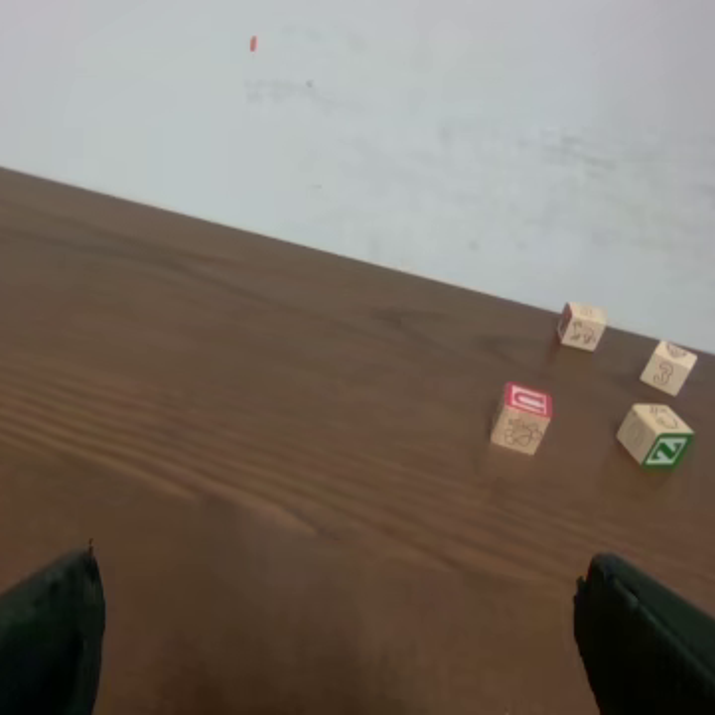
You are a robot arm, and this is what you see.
the cube seen at column 652, row 435 aperture needed	5 cm.
